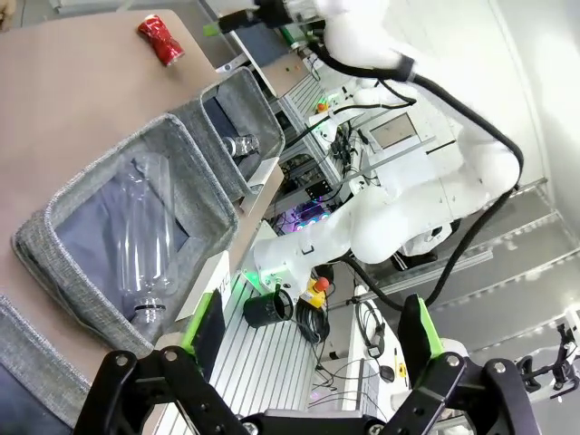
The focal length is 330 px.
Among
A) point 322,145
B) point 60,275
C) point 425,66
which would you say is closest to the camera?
point 60,275

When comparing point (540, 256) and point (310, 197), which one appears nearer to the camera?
point (310, 197)

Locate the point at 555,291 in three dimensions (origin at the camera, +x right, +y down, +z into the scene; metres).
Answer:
(2.483, 0.646, 2.319)

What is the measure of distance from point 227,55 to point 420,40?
177.5 centimetres

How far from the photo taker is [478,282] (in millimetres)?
2904

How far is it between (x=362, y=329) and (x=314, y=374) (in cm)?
24.8

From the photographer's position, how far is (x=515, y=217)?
3092mm

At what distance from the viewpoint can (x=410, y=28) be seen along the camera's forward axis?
99.76 inches

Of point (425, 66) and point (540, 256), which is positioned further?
point (540, 256)

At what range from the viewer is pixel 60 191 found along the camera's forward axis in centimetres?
26.3

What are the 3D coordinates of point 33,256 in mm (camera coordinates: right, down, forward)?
(-277, 36, 276)

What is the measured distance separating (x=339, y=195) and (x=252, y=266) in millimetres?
1265

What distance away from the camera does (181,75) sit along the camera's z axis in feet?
2.267

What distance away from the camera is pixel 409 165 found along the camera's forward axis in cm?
194.4

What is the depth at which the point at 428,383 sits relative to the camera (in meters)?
0.083

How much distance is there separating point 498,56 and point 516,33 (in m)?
0.333

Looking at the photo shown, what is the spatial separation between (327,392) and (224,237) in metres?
0.679

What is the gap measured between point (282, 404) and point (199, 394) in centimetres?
83.7

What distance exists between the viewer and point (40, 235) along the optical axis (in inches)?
10.06

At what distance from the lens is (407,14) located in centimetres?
245.6

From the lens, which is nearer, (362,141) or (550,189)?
(362,141)

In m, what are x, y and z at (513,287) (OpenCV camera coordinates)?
(2.161, 0.632, 2.632)

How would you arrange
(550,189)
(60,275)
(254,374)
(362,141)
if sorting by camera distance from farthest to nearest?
1. (550,189)
2. (362,141)
3. (254,374)
4. (60,275)
